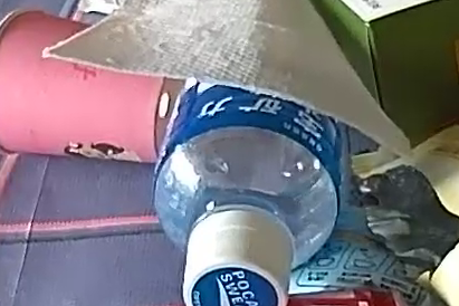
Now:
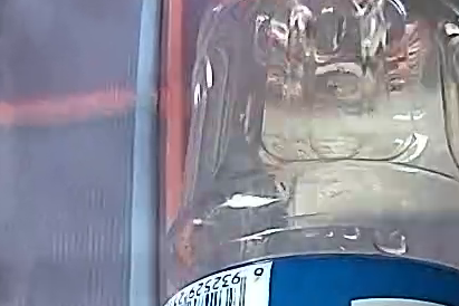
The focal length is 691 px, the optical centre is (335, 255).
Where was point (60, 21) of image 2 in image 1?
out of view
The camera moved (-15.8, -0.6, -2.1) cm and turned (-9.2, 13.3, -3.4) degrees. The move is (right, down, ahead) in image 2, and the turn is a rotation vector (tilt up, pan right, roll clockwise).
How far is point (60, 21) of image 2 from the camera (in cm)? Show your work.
Same point in image 1: out of view, so can't triangulate
Depth by eye ≈ 27.5 cm
